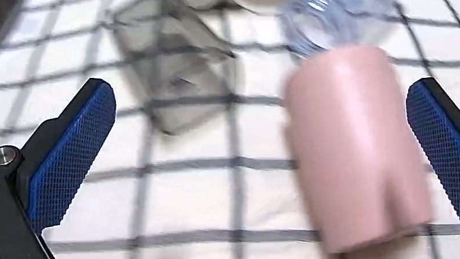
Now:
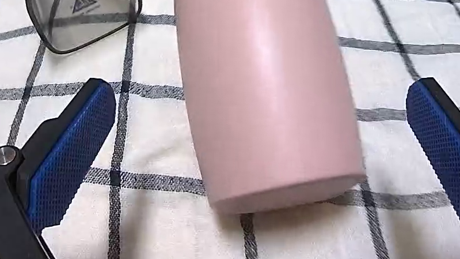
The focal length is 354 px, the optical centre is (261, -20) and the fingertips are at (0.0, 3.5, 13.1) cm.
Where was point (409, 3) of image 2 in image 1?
[454, 71]
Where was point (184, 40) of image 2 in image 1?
[300, 133]
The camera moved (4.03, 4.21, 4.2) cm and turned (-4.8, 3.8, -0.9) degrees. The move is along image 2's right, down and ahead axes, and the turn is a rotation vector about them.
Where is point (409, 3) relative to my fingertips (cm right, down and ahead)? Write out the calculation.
Match in image 1: (454, 71)
Lens distortion: too large to triangulate
Depth by eye ≈ 23.4 cm
Right of the camera ≈ 10.4 cm
Down from the camera ≈ 1.6 cm
From the fingertips = (right, down, depth) - fingertips = (10.4, 1.6, 23.4) - (0.0, 3.5, 13.1) = (10.4, -1.9, 10.3) cm
If I closed now, would that point be between the fingertips? no
